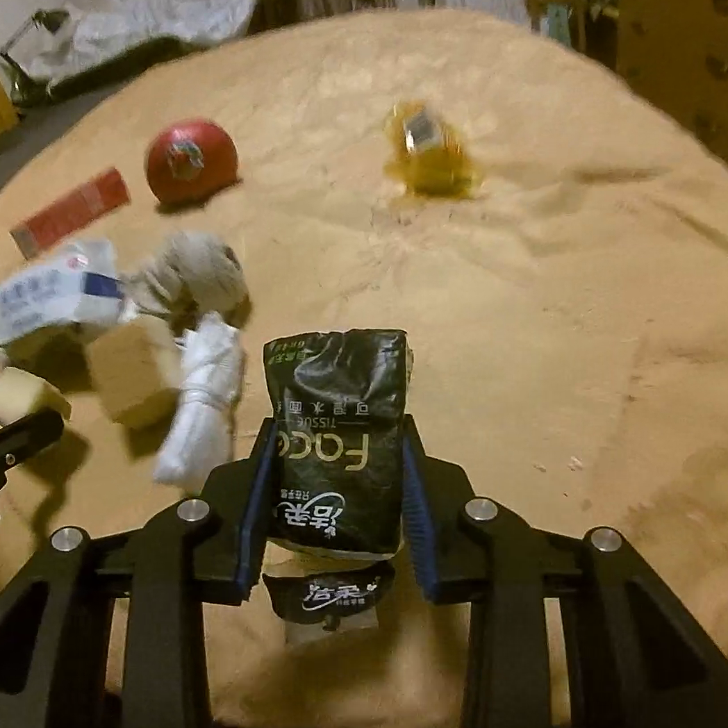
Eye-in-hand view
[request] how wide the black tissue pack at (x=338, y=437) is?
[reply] 3.3 cm
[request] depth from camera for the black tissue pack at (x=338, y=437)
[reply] 10.3 cm
